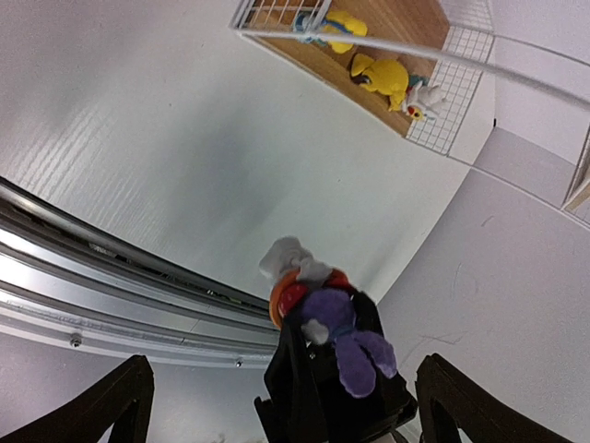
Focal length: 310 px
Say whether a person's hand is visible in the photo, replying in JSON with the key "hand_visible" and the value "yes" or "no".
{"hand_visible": "no"}
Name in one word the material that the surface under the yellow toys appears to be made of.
Wood
What is the separation between the fingertips and the metal rail at (112, 278)?
0.187 m.
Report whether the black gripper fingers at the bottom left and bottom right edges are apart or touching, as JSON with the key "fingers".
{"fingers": "apart"}
